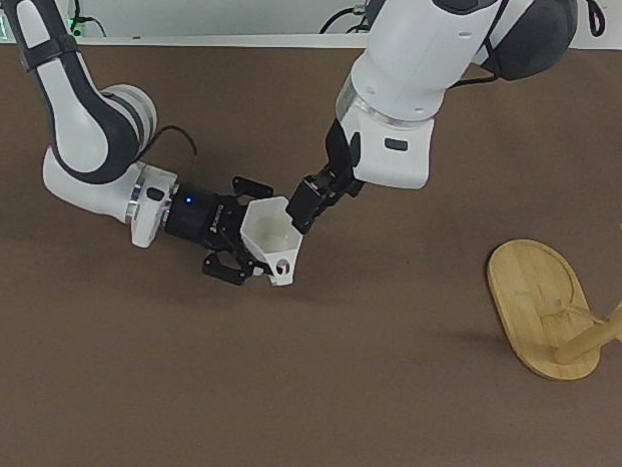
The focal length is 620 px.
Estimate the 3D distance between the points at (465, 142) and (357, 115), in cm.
63.0
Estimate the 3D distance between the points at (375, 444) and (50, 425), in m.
0.431
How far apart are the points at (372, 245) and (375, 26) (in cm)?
53.4
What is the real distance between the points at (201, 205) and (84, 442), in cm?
34.6
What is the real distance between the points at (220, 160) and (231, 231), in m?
0.279
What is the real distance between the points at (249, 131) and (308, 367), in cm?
43.1
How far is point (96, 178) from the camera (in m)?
0.724
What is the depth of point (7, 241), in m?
0.978
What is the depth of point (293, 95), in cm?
117.1
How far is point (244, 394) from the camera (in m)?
0.849
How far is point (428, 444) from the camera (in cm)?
81.2
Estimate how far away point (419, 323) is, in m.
0.914
